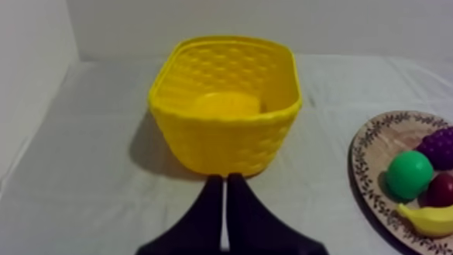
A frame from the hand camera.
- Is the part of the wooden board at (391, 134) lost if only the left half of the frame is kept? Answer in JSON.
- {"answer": "yes"}
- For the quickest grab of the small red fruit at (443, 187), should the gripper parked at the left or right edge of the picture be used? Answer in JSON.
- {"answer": "right"}
